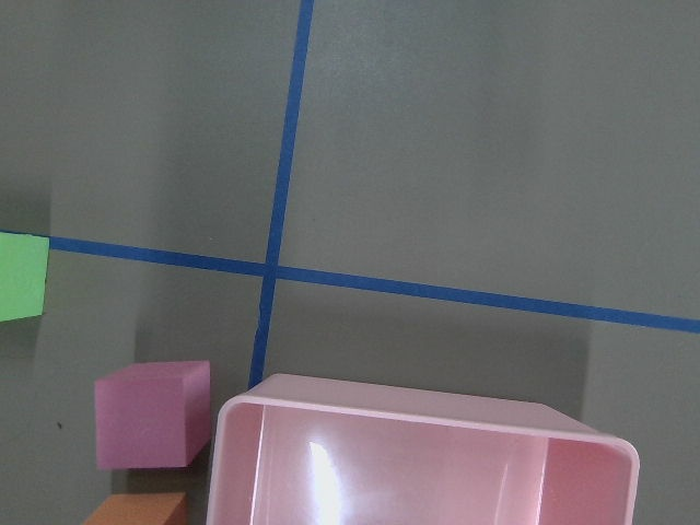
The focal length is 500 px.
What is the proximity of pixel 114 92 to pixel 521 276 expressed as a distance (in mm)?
351

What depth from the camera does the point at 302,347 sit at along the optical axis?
0.399 meters

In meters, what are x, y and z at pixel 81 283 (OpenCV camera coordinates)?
(-0.212, 0.018, 0.398)

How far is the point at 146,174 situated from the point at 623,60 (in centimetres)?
38.7

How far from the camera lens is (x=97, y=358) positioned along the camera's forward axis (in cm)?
39.8

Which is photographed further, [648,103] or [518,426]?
[648,103]

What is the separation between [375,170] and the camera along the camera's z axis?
397 mm

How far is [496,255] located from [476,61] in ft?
0.502

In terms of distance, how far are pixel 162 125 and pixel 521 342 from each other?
331mm

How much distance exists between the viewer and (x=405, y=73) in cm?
39.6

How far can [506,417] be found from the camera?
323 millimetres

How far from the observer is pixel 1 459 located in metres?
0.399

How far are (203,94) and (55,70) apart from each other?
119 millimetres

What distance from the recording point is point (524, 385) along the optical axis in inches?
15.73

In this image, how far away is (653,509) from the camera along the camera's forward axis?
0.401 meters

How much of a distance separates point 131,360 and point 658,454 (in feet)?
1.396

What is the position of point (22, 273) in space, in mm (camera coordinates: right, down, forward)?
(-240, 10, 368)

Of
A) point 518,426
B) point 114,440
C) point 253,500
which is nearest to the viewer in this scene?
point 518,426

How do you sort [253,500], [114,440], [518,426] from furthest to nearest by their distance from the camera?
[253,500] > [114,440] > [518,426]

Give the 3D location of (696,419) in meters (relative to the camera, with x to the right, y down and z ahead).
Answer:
(0.276, 0.127, 0.401)

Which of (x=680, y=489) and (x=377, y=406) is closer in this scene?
(x=377, y=406)

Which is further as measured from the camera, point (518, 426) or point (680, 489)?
point (680, 489)

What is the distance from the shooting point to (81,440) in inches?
15.72
